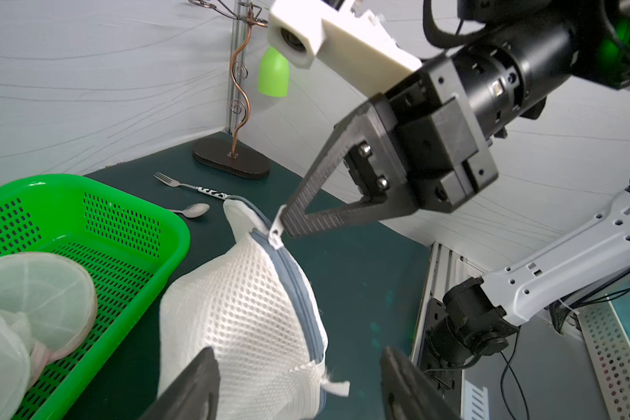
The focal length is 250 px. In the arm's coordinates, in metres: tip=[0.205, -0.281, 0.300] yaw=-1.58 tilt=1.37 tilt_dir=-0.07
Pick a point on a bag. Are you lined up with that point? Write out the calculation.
Bag: pixel (241, 314)
Going straight down, the gripper lands: below the image
Offset right in the image: about -0.025 m
Offset up in the image: about 0.034 m
Image right, in the arm's axes = (cos(yaw), sin(yaw)) = (cos(-1.58), sin(-1.58)) = (-0.009, -1.000)
Image up, in the arm's axes = (-sin(yaw), cos(yaw)) = (1.000, -0.009)
Move = offset right * image right + offset up * image up = -0.025 * (-0.009, -1.000) + 0.034 * (1.000, -0.009) = (0.034, 0.025) m
Goal = tip + move = (0.205, -0.281) + (0.034, 0.025) = (0.239, -0.256) m
Length of the move = sqrt(0.034^2 + 0.025^2) = 0.042 m
Lined up (within 0.02 m)? 0.042 >= 0.02, so no
